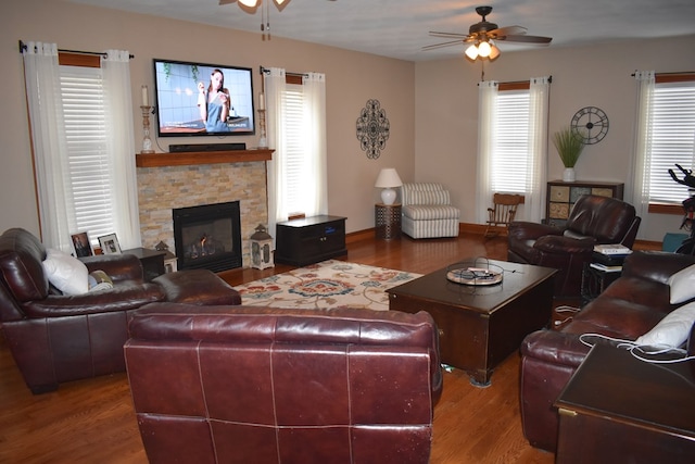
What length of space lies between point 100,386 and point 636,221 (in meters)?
4.98

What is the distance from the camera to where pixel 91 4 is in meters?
5.12

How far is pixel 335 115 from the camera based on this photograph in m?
7.94

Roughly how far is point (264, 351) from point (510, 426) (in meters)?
1.68

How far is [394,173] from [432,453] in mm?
6057

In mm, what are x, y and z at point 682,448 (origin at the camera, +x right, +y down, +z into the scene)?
(989, 638, 1636)

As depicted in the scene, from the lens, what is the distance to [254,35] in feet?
21.8

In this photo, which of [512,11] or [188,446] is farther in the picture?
[512,11]

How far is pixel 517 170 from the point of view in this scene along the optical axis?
855 cm

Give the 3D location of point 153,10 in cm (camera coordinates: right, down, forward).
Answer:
(-188, -215, 539)

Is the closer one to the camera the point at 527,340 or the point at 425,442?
the point at 425,442

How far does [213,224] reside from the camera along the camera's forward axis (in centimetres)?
642

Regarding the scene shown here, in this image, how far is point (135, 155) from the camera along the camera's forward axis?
18.1 ft

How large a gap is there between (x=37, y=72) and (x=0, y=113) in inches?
18.4

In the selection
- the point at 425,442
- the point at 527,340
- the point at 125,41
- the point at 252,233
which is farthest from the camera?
the point at 252,233

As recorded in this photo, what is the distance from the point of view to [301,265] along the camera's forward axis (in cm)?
683

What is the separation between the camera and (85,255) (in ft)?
16.6

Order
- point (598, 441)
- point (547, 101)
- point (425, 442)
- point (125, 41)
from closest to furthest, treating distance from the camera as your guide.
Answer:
point (598, 441) → point (425, 442) → point (125, 41) → point (547, 101)

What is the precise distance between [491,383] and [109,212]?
3928mm

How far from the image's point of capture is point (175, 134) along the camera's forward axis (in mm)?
5887

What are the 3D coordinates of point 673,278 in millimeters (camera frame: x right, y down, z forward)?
(2158, 309, 3664)

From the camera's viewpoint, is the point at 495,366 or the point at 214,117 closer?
the point at 495,366

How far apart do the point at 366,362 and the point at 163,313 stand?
843 millimetres
